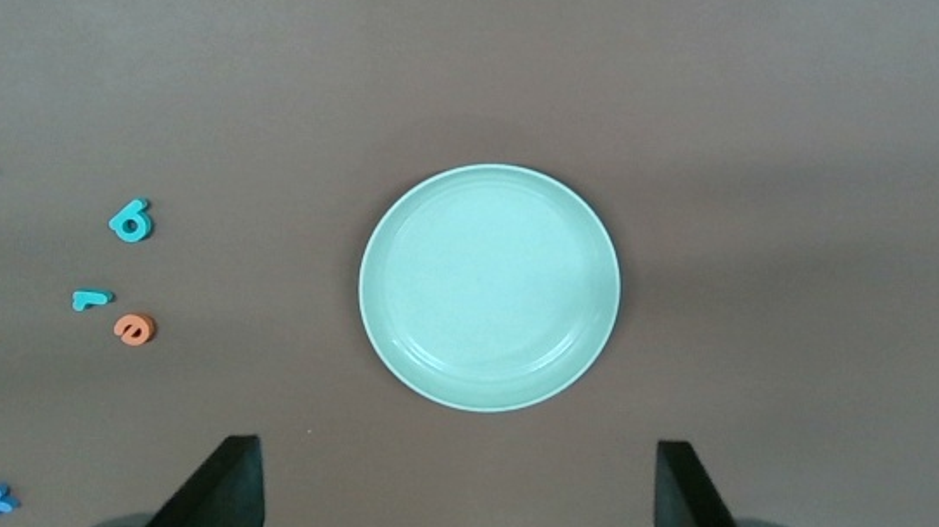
(1) How far am I from the blue plate near (491, 273), measured at the fingertips?
Solution: 36.4 centimeters
